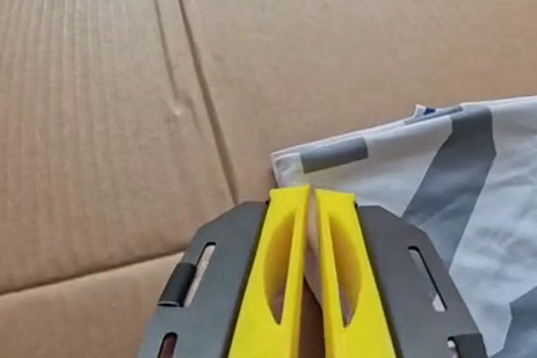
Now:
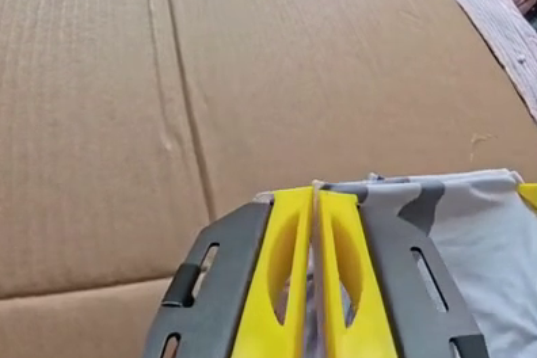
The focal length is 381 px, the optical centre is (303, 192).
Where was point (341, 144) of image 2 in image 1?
[382, 79]
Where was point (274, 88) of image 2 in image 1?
[296, 33]
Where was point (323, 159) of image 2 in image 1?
[360, 97]
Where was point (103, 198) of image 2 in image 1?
[110, 177]
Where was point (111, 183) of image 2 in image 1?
[118, 161]
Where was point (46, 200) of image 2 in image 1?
[54, 188]
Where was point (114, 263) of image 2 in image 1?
[123, 242]
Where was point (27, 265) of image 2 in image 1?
[38, 254]
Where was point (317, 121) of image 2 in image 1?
[351, 58]
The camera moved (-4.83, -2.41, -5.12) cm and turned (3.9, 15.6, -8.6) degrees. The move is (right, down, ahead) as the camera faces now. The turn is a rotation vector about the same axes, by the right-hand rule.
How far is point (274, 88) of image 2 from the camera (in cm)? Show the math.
Match in image 1: (296, 33)
Lens distortion: too large to triangulate
Estimated depth ≈ 39.0 cm
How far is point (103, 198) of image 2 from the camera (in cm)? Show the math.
Match in image 1: (110, 177)
Lens distortion: too large to triangulate
Estimated depth ≈ 25.0 cm
